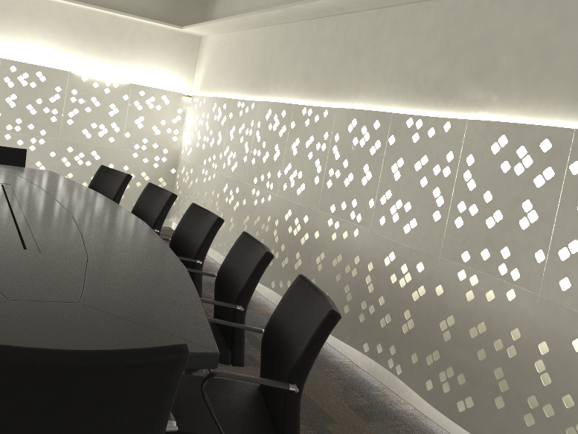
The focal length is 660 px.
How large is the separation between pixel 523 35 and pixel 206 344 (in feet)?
6.74

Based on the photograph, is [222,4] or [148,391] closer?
[148,391]

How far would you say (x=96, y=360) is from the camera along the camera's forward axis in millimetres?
1196

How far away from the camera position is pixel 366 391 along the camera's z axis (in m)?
3.35

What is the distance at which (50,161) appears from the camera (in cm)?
621

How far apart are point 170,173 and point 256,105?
1894 mm

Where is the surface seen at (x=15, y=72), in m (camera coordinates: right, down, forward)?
(-2.49, -1.31, 5.91)

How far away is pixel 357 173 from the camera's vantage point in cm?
379

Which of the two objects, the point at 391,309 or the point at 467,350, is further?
the point at 391,309

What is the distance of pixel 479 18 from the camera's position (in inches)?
123

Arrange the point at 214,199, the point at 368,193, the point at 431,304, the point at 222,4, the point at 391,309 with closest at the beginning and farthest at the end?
the point at 431,304, the point at 391,309, the point at 368,193, the point at 214,199, the point at 222,4

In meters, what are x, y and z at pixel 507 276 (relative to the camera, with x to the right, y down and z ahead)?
(0.90, 0.24, 2.75)

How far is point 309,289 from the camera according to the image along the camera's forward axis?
6.75 feet

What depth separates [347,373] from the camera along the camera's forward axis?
3561 mm

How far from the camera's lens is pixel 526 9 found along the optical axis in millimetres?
2858

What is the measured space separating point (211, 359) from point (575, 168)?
1.70 metres

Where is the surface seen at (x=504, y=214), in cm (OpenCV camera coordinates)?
(90, -1, 277)

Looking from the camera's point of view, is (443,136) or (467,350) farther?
(443,136)

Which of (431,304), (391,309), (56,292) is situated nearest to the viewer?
(56,292)

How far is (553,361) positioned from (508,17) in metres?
1.50

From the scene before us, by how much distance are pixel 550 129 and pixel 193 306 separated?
1.57m

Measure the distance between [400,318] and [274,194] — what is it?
1.69 metres

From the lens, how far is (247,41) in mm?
5640
